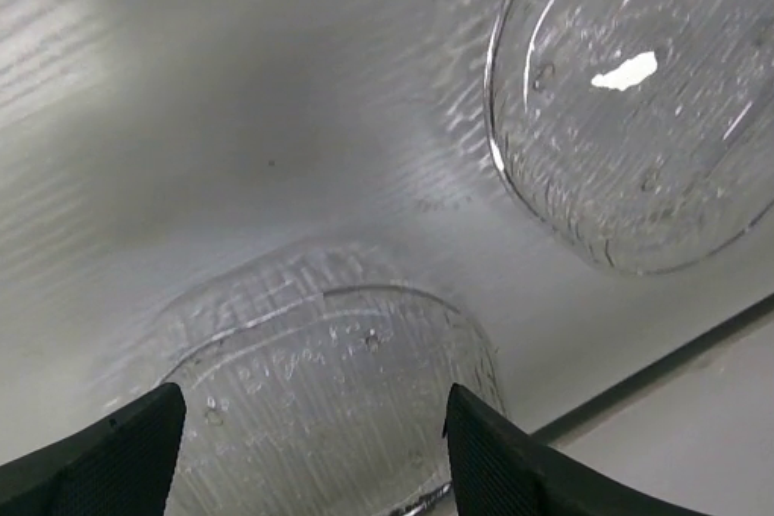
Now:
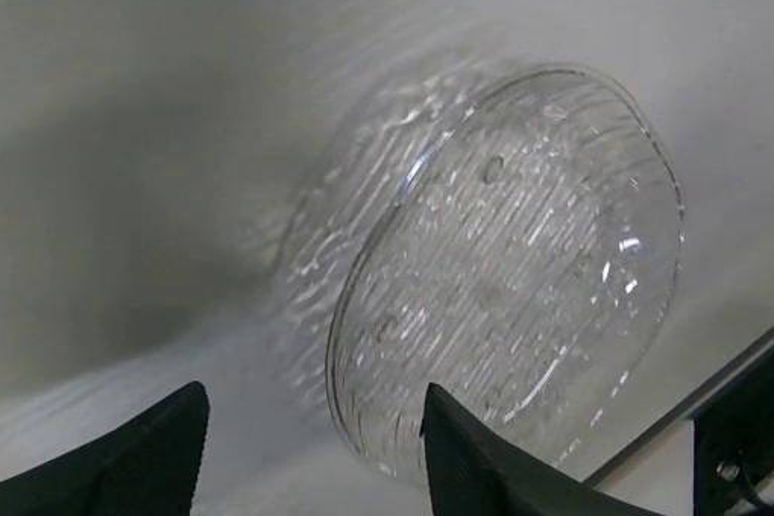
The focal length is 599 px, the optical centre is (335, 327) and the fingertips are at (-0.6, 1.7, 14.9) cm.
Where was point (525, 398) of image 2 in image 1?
[685, 188]
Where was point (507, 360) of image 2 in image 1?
[663, 144]
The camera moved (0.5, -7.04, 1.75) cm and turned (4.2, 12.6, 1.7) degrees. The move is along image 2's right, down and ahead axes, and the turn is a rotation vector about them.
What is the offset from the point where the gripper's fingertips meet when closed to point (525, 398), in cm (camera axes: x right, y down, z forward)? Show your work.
Match in image 1: (685, 188)
Lens distortion: small
Corrected for the turn = (685, 188) rotated by (-4.2, -12.6, -1.7) degrees = (520, 237)
Disparity in y = 237 − 398 = -161 px
Pixels from centre = 237 − 327 = -90 px
Depth = (focal length × move down − pixels from centre × move ahead) ÷ disparity = (599 × (-7.04) − (-90) × 1.75) ÷ (-161) = (-4216.96 − (-157.5)) ÷ (-161) = -4059.46 ÷ (-161) = 25.2 cm
Right of the camera = (x − centre x) × depth ÷ focal length = (525 − 335) × 25.2 ÷ 599 = 8.0 cm
Down from the camera = (y − centre y) × depth ÷ focal length = (398 − 327) × 25.2 ÷ 599 = 3.0 cm
From the fingertips = (right, down, depth) − fingertips = (8.0, 3.0, 25.2) − (-0.6, 1.7, 14.9) = (8.6, 1.3, 10.3) cm
Would closing now pinch that exact spot? no
